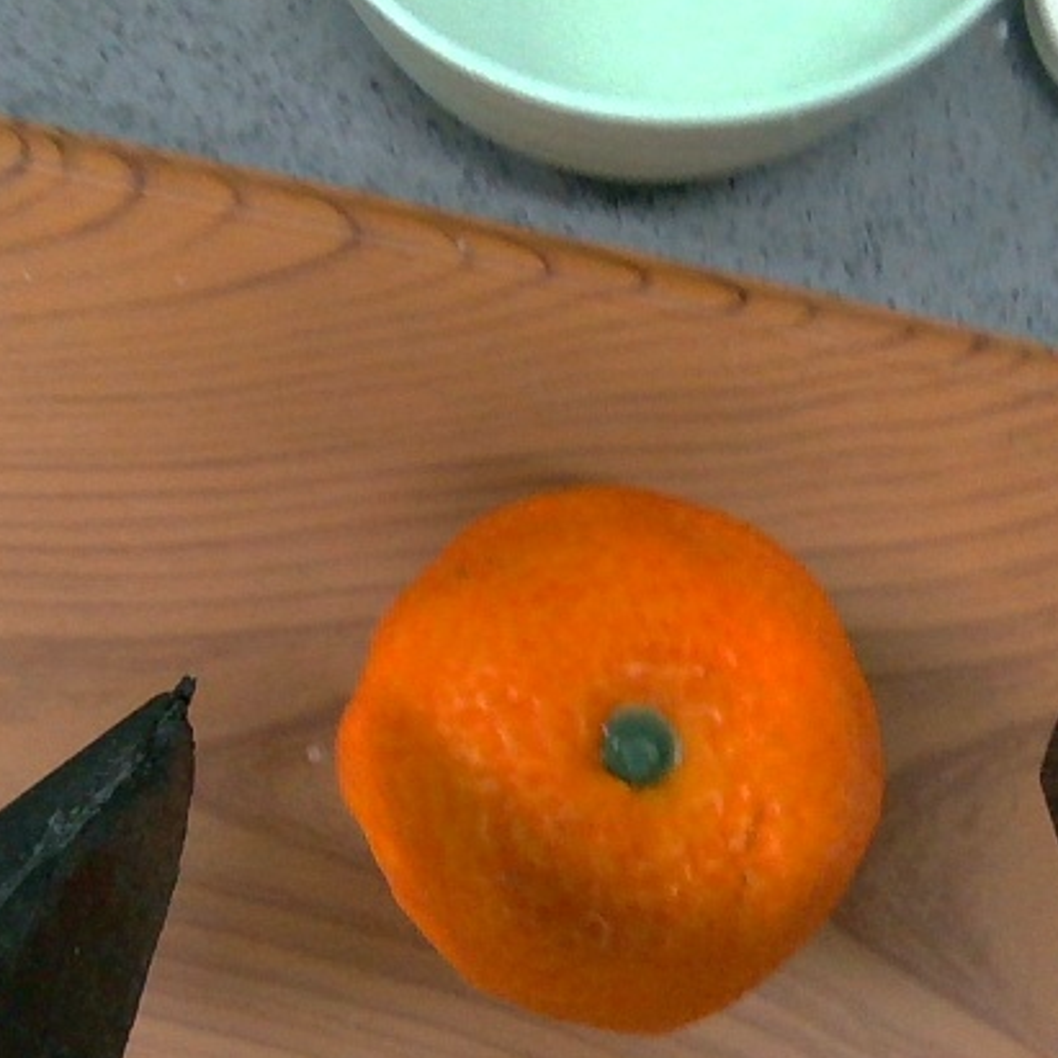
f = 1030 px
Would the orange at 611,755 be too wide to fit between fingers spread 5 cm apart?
Yes.
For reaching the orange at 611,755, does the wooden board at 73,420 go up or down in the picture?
Down.
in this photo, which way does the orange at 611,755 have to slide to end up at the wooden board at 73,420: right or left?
Left.
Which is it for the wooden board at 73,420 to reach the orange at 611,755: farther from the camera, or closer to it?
Closer.
